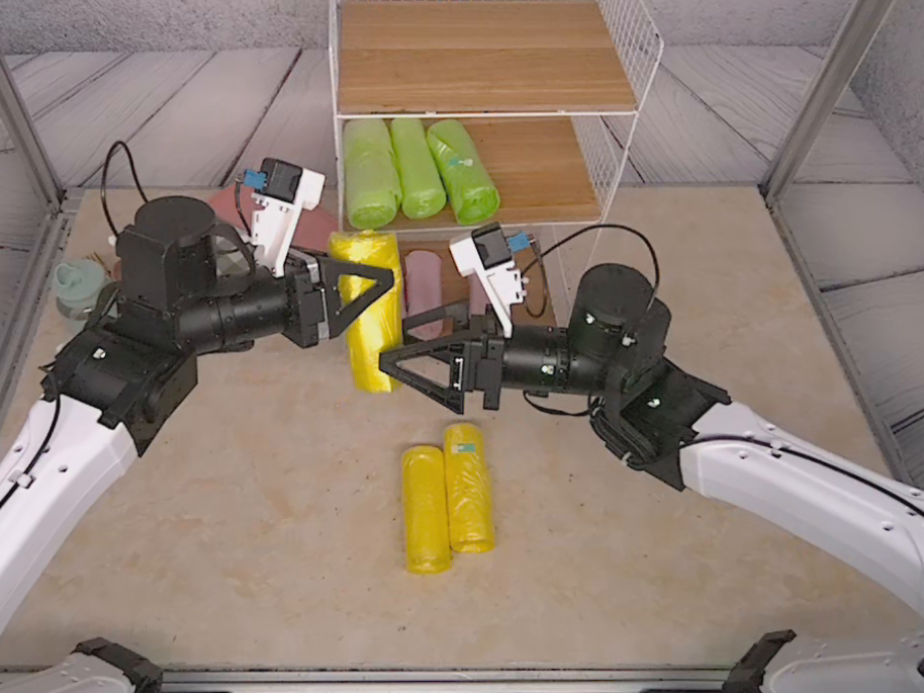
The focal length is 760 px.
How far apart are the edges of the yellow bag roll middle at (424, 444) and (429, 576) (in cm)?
14.1
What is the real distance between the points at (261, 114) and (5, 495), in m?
0.793
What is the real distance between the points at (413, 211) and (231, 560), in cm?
44.5
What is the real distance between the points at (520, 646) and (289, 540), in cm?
27.6
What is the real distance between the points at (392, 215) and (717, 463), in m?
0.421
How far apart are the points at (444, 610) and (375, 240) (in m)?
0.444
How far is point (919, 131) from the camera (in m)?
0.952
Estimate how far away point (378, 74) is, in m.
0.776
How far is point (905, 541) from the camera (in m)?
0.455
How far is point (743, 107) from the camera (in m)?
1.168
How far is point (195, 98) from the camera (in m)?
1.144
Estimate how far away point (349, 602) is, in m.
0.832
